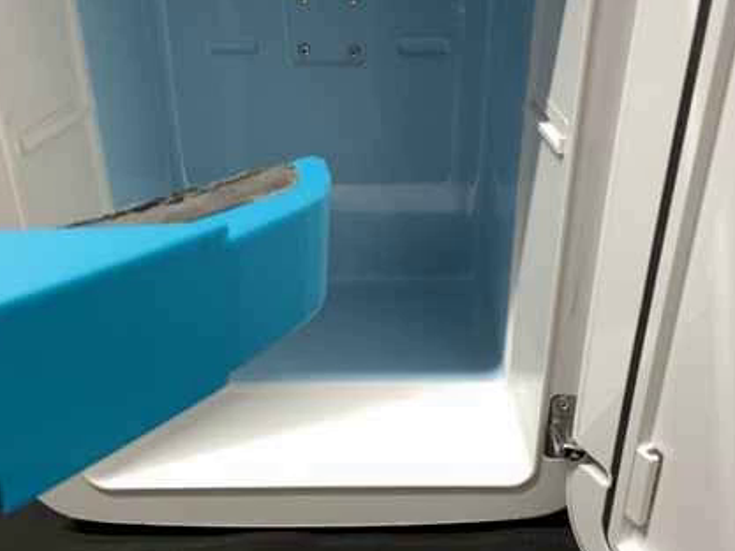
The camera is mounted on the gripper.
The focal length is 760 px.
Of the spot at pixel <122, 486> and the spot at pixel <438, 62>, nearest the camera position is the spot at pixel <122, 486>.
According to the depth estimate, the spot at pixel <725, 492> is two hundred sixty-three millimetres from the camera.
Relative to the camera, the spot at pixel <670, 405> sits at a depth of two hundred eighty millimetres.
